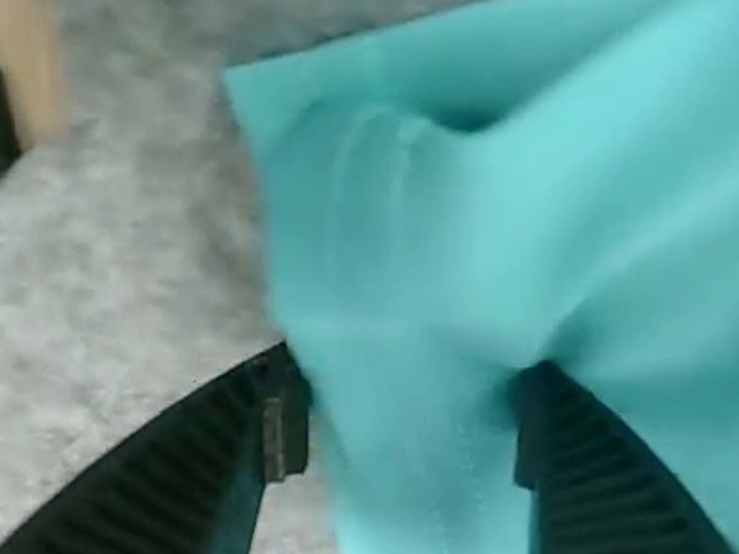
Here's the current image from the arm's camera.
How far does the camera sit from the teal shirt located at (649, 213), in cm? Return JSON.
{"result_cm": 9.8}
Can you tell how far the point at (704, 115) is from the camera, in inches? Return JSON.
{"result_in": 3.6}
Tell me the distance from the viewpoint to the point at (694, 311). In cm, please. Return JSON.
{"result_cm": 10.7}
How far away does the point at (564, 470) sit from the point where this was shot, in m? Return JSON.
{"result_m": 0.100}
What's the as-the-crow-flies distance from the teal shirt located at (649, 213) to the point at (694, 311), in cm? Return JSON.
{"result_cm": 1.7}
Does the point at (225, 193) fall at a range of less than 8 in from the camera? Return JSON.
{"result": true}
